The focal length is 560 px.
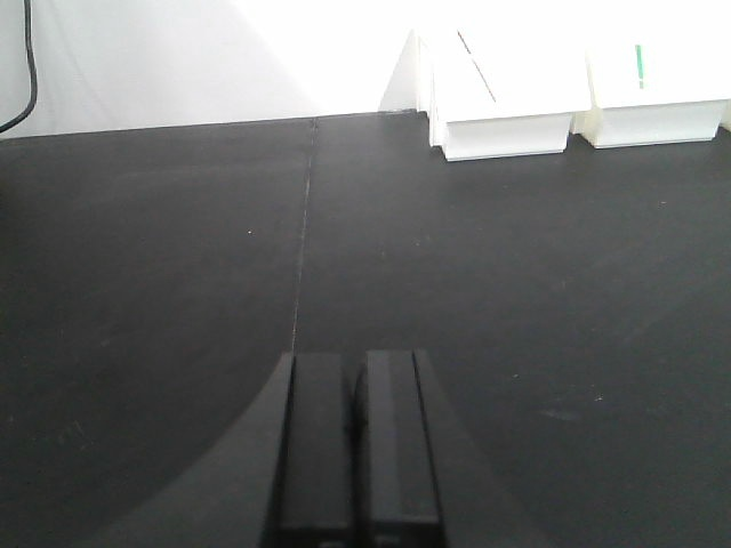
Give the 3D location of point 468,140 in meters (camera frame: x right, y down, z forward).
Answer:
(0.124, -0.115, 0.606)

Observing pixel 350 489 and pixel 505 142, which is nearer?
pixel 350 489

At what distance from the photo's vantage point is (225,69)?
76.9 centimetres

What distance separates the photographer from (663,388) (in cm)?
32.0

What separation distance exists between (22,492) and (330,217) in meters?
0.32

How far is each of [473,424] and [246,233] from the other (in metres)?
0.28

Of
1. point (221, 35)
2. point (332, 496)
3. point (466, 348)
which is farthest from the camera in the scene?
point (221, 35)

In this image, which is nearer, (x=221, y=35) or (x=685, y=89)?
(x=685, y=89)

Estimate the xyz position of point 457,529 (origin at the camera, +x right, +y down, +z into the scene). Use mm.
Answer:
(12, 33, 67)

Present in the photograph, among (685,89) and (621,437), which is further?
(685,89)

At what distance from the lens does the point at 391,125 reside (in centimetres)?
74.0

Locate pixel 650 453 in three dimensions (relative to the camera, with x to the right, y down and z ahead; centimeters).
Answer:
(14.9, 10.3, 28.4)

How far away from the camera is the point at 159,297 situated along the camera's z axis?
16.95 inches

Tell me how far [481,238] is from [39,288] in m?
0.36

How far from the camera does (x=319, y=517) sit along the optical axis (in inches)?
2.92

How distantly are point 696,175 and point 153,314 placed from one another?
509 mm

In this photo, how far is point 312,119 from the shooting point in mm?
791

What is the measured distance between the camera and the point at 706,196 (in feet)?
1.67

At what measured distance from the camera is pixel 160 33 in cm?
74.4

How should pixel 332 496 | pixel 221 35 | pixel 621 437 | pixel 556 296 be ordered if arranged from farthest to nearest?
pixel 221 35 > pixel 556 296 > pixel 621 437 > pixel 332 496

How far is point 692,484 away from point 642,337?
0.11 m

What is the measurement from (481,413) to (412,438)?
24.3cm

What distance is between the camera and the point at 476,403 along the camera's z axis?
0.32m
